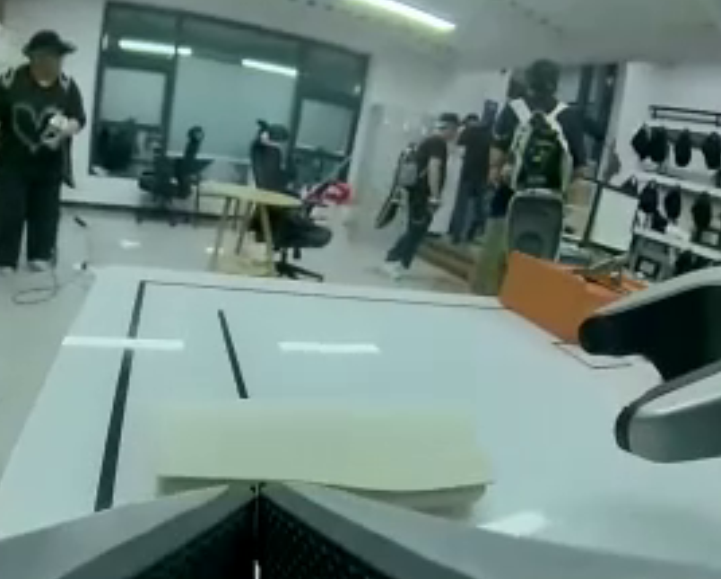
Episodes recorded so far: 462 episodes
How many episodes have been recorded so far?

A total of 462 episodes have been recorded so far.

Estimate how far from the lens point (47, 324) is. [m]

1.55 m

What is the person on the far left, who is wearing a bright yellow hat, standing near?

The hat is black, not yellow; the person is standing near a cable on the floor.

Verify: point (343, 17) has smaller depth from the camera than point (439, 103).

Yes

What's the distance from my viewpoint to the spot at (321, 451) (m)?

0.18 m

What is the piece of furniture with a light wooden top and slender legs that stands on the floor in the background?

A round wooden table

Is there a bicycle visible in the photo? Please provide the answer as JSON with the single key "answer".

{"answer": "no"}

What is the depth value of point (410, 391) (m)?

0.31 m

